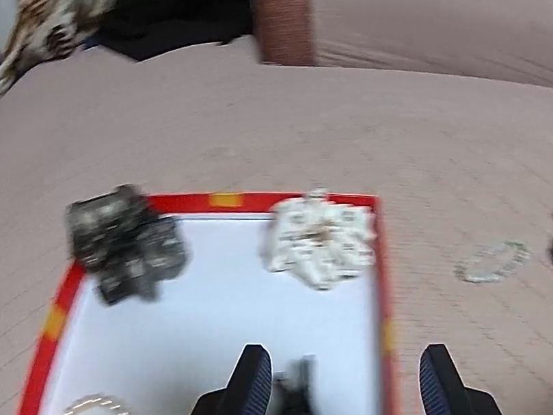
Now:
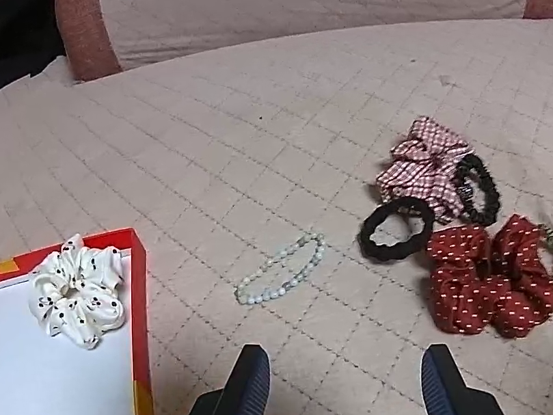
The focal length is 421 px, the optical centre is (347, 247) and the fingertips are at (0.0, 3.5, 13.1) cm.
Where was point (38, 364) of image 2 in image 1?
[254, 293]
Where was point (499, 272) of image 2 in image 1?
out of view
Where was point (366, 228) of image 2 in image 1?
out of view
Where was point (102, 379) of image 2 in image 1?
[337, 317]
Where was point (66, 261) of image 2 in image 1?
[311, 208]
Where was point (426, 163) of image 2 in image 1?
out of view
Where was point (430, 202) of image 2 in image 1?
out of view
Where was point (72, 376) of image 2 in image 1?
[298, 309]
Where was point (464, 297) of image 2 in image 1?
out of view
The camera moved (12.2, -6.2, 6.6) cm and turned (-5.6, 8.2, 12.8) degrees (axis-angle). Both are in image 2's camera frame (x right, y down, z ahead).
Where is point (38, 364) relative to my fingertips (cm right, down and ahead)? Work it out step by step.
In image 1: (254, 293)
Lens distortion: too large to triangulate
Depth by eye ≈ 24.5 cm
Right of the camera ≈ -23.3 cm
Down from the camera ≈ 8.8 cm
Offset = (right, down, depth) - fingertips = (-23.3, 8.8, 24.5) - (0.0, 3.5, 13.1) = (-23.3, 5.3, 11.4) cm
Between the fingers? no
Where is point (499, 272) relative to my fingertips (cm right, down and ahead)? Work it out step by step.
In image 1: out of view, so can't triangulate
Depth by eye ≈ 27.4 cm
Right of the camera ≈ 10.4 cm
Down from the camera ≈ 1.7 cm
Offset = (right, down, depth) - fingertips = (10.4, 1.7, 27.4) - (0.0, 3.5, 13.1) = (10.4, -1.8, 14.3) cm
Between the fingers? no
